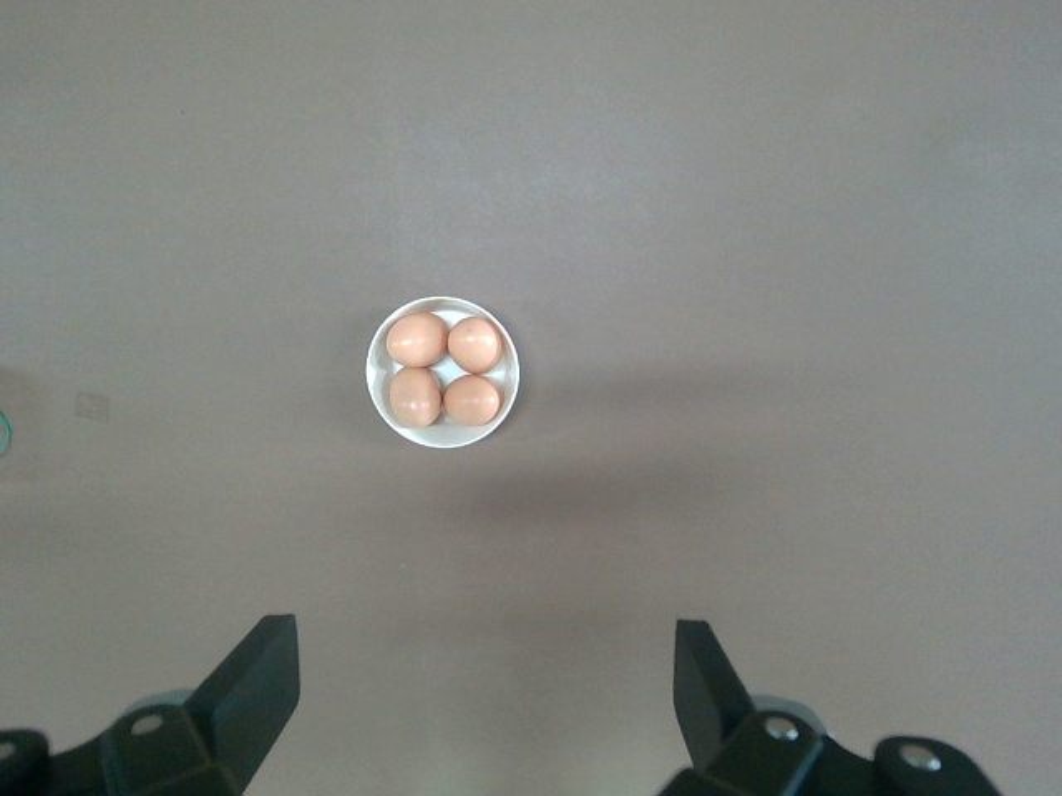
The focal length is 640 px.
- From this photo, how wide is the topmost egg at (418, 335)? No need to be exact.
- 5 centimeters
